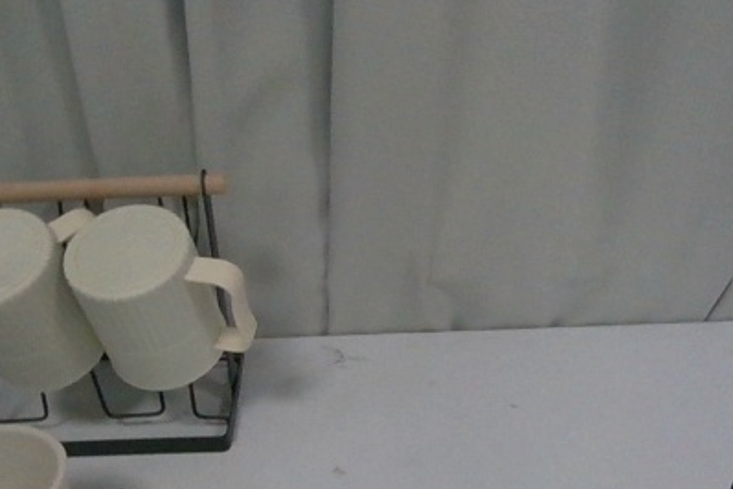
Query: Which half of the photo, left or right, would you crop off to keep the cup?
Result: right
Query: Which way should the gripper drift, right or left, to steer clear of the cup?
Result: right
